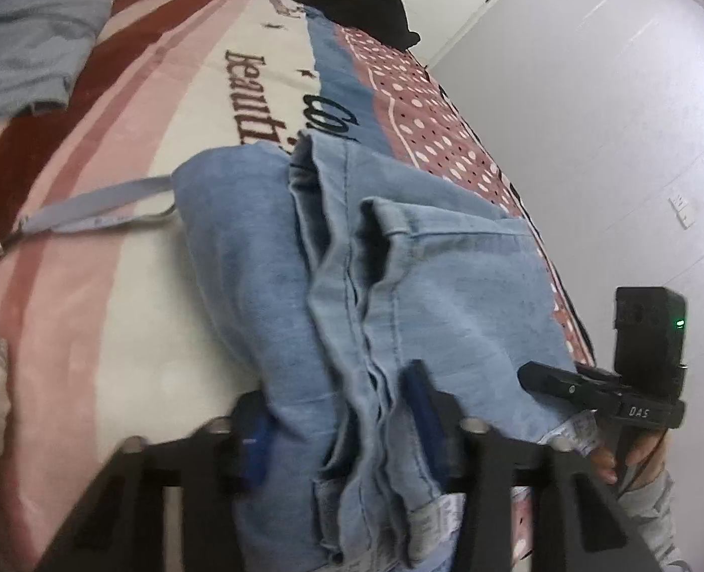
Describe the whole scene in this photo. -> A light blue denim garment lies partly folded on a colourful striped and dotted blanket that has writing on it. A person's hand holds a black handheld device on the right, and blurry dark gripper jaws are visible at the bottom. A pale wall is in the background, and more fabric lies at the top left.
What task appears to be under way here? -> Someone seems to be folding a piece of clothing using handheld grippers.
What's the depth to the bed blanket near column 114, row 260? No need to be exact. -> 0.12 metres
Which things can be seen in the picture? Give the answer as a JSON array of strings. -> ["light blue denim garment", "multicoloured blanket with lettering", "grey-blue fabric", "black object at the top edge", "grey strap", "black handheld device", "person's hand", "pale wall", "white wall fixture", "dark gripper jaws"]
